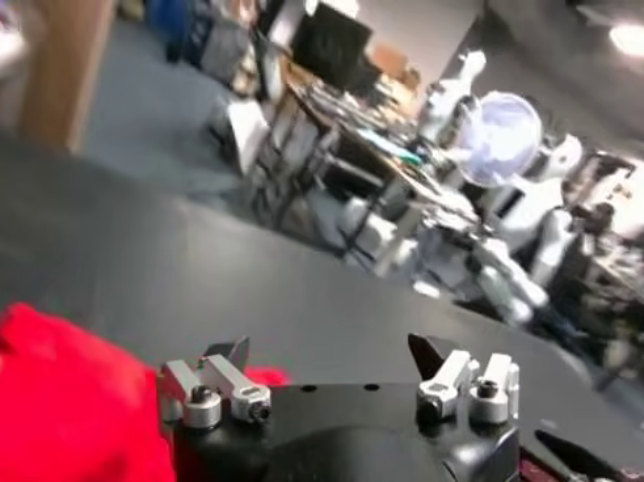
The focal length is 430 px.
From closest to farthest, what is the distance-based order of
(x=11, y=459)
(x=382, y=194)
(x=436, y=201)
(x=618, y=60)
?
1. (x=11, y=459)
2. (x=436, y=201)
3. (x=382, y=194)
4. (x=618, y=60)

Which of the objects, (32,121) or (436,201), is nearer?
(32,121)

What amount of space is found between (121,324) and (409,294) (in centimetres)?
49.0

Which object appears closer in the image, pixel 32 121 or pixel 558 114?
pixel 32 121

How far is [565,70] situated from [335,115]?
5169 millimetres

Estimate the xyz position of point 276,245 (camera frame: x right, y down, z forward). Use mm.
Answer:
(-67, 7, 622)

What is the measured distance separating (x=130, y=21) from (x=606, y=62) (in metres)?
6.605

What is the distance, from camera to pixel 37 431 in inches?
9.27

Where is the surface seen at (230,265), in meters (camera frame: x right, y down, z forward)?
(-0.111, 0.029, 0.519)

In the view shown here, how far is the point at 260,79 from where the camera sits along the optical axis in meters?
3.768

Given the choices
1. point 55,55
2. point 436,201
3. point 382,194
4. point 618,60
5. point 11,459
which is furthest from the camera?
point 618,60

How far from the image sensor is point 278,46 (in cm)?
280.8

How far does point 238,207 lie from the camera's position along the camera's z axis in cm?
267.1

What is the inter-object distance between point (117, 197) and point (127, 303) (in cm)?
19.1

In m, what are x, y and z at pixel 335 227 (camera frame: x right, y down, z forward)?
(0.097, -0.104, 3.304)

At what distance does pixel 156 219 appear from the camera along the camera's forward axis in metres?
0.519

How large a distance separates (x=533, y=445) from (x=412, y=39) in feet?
22.273

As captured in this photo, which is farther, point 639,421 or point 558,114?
point 558,114

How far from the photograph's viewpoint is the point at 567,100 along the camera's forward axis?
614.9 centimetres

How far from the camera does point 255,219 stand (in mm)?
2645

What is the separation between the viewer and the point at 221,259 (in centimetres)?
51.7

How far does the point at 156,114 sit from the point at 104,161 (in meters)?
1.228

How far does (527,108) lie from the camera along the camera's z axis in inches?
64.13
